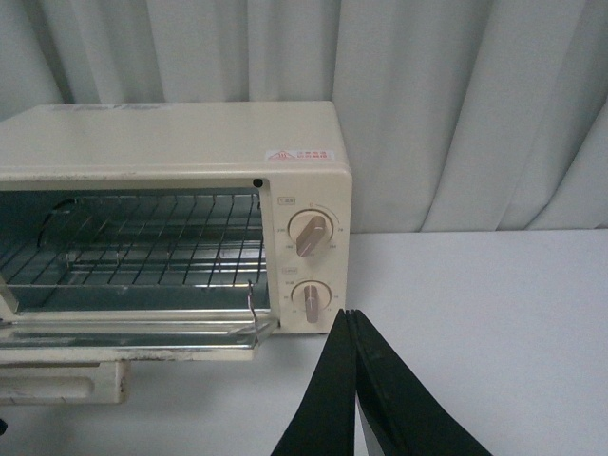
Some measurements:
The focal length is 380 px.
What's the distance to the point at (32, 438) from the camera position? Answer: 32.4 centimetres.
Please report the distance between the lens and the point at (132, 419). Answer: 33.7 centimetres.
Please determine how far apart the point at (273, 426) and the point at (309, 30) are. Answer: 40.2 centimetres.
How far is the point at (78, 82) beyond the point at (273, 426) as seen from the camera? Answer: 12.8 centimetres.
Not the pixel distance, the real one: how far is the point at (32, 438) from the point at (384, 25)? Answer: 51.7 centimetres.
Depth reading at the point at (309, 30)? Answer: 41.4 centimetres.
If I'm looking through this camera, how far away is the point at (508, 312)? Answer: 44.9 centimetres.
